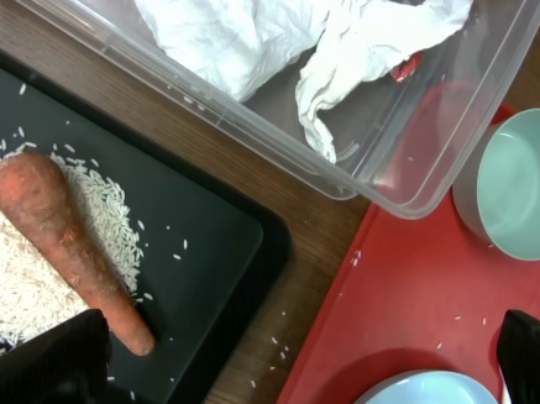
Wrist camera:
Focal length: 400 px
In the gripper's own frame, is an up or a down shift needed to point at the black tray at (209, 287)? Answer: Move the gripper down.
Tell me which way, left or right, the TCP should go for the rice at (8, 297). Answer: The answer is left.
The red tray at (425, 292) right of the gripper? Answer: yes
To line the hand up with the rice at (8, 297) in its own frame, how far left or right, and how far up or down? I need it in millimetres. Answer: To line the gripper up with the rice at (8, 297) in its own frame, it should move 186 mm left and 97 mm down.
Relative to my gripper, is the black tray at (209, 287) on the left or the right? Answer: Should be left.
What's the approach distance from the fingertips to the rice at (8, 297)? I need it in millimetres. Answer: Approximately 121 mm.
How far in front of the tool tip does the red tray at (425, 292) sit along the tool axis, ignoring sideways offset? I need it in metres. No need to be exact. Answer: 0.20 m forward.
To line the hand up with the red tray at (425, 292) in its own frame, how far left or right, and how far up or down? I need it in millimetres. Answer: It's 101 mm right and 157 mm down in the gripper's frame.
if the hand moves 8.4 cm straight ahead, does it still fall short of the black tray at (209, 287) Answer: yes
